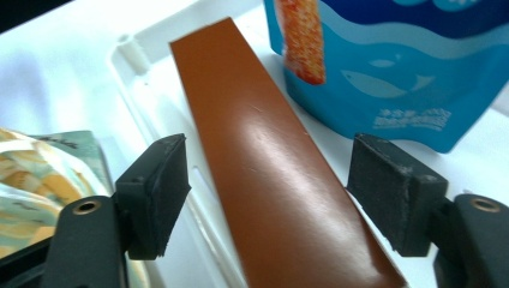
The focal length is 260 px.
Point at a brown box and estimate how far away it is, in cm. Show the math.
Position in the image: (282, 180)
Opposite edges: (223, 207), (316, 146)
Size in the image = √((316 − 223)² + (207 − 146)²) = 111 px
Physical size ≈ 4.9 cm
Depth = focal length × physical size ÷ size in the image = 260 × 4.9 ÷ 111 = 11.5 cm
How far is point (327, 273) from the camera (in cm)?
9.1
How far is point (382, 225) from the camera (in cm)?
8.1
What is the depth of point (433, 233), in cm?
6.8
